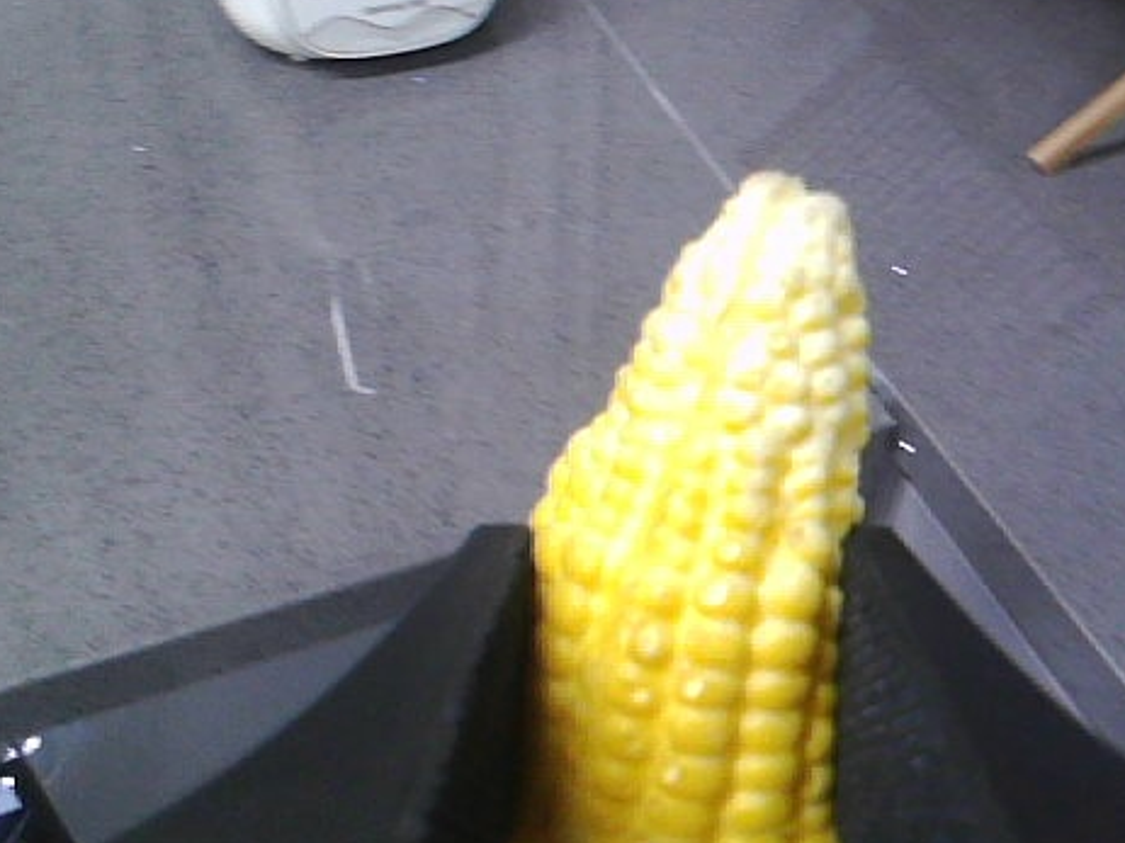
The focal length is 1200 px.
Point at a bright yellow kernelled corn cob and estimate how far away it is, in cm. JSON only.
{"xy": [696, 511], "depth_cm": 10.2}
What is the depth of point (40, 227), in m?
0.71
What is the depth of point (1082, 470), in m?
0.61
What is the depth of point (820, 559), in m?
0.10
